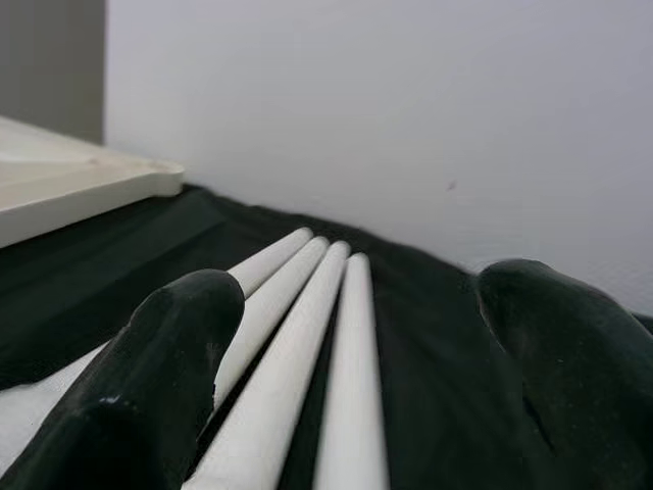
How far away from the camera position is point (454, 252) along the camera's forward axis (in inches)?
23.51

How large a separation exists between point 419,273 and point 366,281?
0.470ft

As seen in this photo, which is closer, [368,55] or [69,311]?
[69,311]

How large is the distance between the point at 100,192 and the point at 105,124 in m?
0.255

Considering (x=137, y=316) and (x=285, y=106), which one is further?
(x=285, y=106)

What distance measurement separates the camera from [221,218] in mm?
527

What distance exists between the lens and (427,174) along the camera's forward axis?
57.5 centimetres

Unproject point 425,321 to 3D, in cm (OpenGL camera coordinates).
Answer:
(10.0, -8.1, -41.7)

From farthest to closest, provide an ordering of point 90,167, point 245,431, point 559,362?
point 90,167 > point 245,431 > point 559,362

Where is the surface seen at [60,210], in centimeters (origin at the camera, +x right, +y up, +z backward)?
(-27.9, 3.1, -43.2)

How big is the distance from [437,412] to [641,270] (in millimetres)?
431

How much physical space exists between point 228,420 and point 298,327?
113mm

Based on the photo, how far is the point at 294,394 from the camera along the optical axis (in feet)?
0.760

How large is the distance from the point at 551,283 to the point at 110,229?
0.448m

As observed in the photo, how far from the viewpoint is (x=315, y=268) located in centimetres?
43.5

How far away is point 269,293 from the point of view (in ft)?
1.128

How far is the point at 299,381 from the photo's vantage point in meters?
0.245

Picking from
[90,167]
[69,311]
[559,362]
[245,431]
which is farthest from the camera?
[90,167]

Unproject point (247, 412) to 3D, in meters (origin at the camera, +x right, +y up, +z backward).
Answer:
(-0.039, -0.084, -0.200)

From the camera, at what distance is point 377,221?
0.612m

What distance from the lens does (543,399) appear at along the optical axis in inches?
3.00

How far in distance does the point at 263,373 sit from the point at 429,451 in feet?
0.374

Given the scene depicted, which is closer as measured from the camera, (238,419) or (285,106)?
(238,419)
